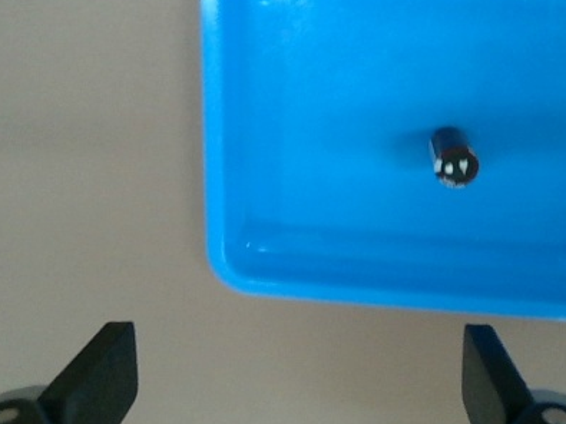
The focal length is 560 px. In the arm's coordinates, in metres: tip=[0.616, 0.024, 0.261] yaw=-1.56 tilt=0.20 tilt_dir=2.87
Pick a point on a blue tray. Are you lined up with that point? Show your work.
Blue tray: at (344, 52)
Spot straight below the gripper: (340, 127)
Error right in the image ≈ 0.004 m
Error up in the image ≈ 0.057 m
Image right, in the arm's axes = (cos(yaw), sin(yaw)) = (cos(-1.56), sin(-1.56)) = (0.011, -1.000)
Image up, in the arm's axes = (-sin(yaw), cos(yaw)) = (1.000, 0.011)
Move = error right × image right + error up × image up = 0.004 × (0.011, -1.000) + 0.057 × (1.000, 0.011) = (0.057, -0.003) m
New position = tip + move = (0.616, 0.024) + (0.057, -0.003) = (0.673, 0.021) m
Distance to move = √(0.057² + (-0.003)²) = 0.057 m
Lined up (within 0.02 m)? 0.057 ≥ 0.02, so no
